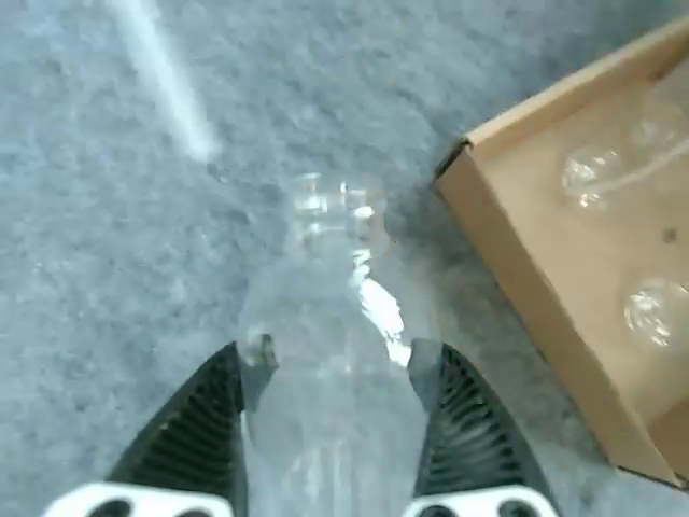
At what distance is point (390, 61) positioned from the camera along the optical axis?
237 mm

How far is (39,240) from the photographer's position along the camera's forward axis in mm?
192

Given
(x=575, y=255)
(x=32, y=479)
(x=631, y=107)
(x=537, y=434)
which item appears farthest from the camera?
(x=631, y=107)

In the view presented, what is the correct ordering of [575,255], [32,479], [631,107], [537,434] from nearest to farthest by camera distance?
[32,479]
[537,434]
[575,255]
[631,107]

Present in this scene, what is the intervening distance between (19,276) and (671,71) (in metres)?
0.318

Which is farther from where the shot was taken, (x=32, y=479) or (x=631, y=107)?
(x=631, y=107)

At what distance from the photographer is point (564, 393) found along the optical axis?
0.695 ft

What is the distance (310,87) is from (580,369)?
0.554 feet

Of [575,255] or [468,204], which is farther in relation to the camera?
[575,255]

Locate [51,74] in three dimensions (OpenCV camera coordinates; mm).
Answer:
(-131, -79, 208)

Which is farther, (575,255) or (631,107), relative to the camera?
(631,107)

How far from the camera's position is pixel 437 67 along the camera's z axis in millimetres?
240

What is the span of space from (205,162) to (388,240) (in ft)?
0.284

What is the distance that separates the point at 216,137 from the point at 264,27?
0.199ft

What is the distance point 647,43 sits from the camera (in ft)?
0.698

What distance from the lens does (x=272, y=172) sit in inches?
8.44

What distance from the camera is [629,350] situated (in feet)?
0.726

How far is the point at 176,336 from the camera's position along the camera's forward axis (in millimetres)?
192

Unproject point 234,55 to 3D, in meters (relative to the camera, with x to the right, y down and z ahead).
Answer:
(-0.056, -0.094, 0.224)

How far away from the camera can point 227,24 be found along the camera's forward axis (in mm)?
227

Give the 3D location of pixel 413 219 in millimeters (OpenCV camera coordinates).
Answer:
(26, -18, 220)

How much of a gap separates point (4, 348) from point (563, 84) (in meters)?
0.240

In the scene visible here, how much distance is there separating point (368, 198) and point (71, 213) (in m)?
0.123
